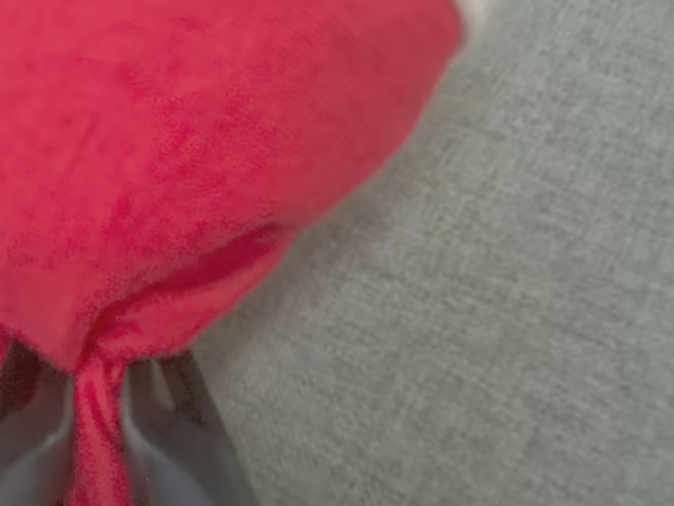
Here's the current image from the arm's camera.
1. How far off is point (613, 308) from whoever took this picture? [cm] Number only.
11.5
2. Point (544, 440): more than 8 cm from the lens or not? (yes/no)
Yes
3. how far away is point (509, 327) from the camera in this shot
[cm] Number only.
11.2
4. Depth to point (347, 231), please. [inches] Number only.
4.7
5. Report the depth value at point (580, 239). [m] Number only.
0.121
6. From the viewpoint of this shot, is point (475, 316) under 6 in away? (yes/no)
Yes
